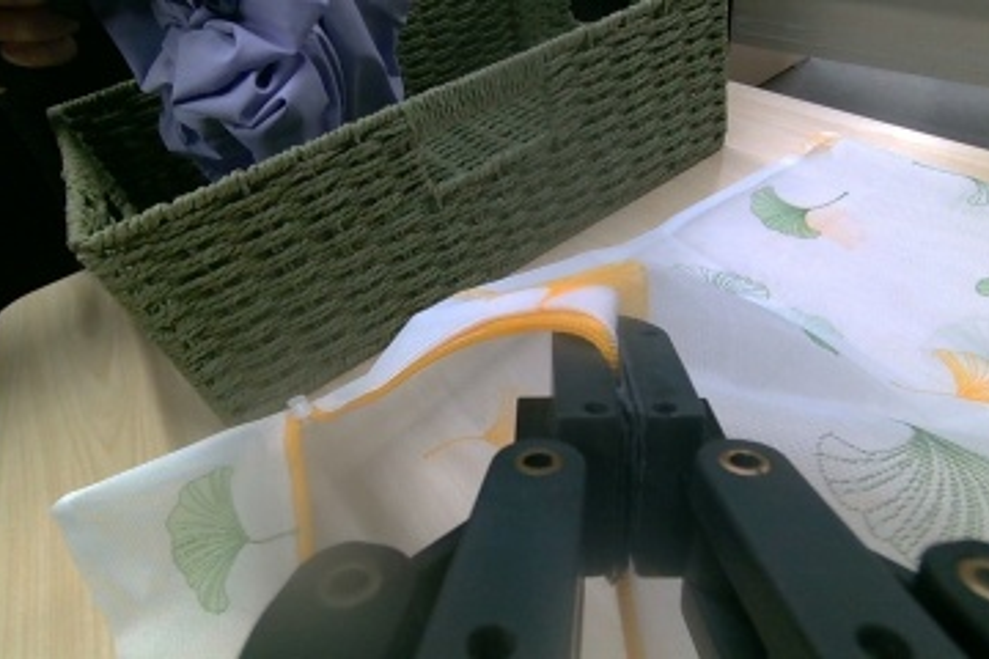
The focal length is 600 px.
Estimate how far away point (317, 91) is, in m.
0.343
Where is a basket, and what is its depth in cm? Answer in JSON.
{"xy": [270, 267], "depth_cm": 28.3}
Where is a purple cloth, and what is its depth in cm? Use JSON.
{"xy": [262, 70], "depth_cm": 33.4}
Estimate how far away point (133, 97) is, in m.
0.423
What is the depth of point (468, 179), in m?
0.324
